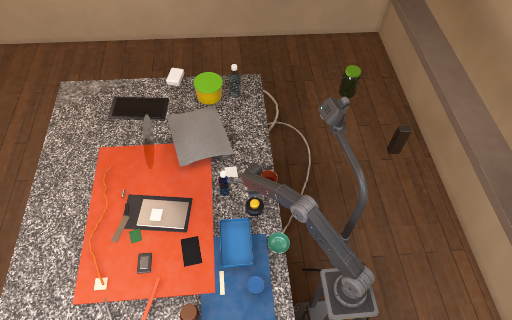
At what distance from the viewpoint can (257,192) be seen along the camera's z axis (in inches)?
64.71

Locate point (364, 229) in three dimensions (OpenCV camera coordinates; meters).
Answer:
(0.740, 0.474, 2.631)

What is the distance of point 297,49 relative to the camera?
12.095 ft

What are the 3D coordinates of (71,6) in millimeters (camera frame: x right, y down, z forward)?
(-1608, -1337, 3360)

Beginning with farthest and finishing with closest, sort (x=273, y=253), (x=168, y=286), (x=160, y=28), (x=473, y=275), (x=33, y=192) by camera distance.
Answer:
1. (x=160, y=28)
2. (x=473, y=275)
3. (x=33, y=192)
4. (x=273, y=253)
5. (x=168, y=286)

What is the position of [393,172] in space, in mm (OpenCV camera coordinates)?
(1036, 94, 2907)

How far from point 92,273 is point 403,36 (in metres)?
3.041

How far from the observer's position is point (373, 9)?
12.011 feet

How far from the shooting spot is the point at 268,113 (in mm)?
3209

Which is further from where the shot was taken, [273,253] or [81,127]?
[81,127]

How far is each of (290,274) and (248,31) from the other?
7.797 feet

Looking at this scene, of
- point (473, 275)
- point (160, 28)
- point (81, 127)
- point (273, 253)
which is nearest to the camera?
point (273, 253)

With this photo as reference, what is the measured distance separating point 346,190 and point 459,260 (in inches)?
33.47

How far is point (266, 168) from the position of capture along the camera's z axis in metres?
1.992

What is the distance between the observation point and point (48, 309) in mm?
1566

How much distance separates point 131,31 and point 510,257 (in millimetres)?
3465

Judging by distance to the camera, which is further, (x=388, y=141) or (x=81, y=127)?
(x=388, y=141)

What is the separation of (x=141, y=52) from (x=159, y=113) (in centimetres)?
169.1

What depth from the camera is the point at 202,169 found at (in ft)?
6.437

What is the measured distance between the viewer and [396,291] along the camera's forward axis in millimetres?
2396

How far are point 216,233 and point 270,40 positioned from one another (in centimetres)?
250.1

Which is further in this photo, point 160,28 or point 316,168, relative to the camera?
point 160,28

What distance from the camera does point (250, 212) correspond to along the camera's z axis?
1813 mm
